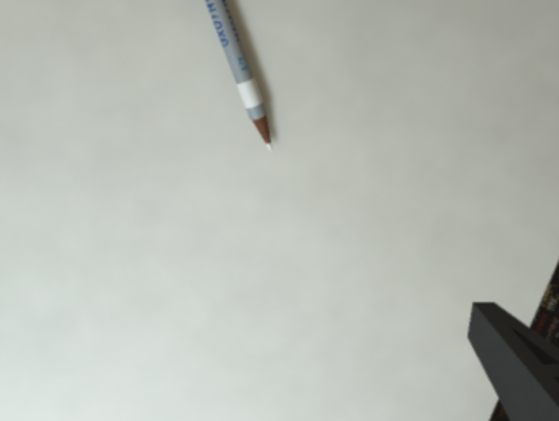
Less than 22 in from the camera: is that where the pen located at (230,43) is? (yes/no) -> yes
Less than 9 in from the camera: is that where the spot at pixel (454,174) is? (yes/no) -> no
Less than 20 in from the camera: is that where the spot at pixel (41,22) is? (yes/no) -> yes
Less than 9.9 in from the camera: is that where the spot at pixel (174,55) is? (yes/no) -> no
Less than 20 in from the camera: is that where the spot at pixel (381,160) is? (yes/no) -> yes
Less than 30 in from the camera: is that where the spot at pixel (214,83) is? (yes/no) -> yes
